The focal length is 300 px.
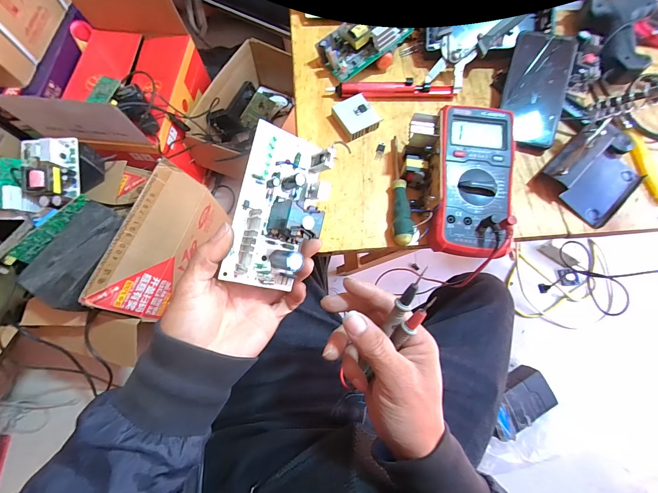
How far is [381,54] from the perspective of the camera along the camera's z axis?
41.9 cm

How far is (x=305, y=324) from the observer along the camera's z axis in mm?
402

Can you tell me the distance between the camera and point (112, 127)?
2.240ft

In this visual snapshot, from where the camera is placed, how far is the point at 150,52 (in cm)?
83.8

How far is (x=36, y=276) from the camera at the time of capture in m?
0.527

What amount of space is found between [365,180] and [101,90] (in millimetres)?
710

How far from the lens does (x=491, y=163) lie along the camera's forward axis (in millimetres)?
345

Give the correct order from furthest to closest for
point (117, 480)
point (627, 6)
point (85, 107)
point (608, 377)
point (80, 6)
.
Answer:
1. point (608, 377)
2. point (80, 6)
3. point (85, 107)
4. point (627, 6)
5. point (117, 480)

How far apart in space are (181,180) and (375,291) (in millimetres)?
536

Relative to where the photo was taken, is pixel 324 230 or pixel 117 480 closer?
pixel 117 480

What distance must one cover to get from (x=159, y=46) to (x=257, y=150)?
856 millimetres

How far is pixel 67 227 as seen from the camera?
564 mm

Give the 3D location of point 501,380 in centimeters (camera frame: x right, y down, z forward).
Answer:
(27.6, 21.4, 47.4)

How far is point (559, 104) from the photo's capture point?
1.275 feet

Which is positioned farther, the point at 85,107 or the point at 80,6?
the point at 80,6

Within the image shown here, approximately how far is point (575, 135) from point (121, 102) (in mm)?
926

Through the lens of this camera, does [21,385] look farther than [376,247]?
Yes

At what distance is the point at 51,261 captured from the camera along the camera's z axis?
0.537m

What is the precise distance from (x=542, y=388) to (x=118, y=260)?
101.3 cm

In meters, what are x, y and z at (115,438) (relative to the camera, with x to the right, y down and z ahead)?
(-0.153, 0.138, 0.213)

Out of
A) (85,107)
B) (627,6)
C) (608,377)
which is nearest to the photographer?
(627,6)

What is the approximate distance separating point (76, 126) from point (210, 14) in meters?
0.718

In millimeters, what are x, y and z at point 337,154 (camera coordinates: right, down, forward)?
(12, -125, 402)
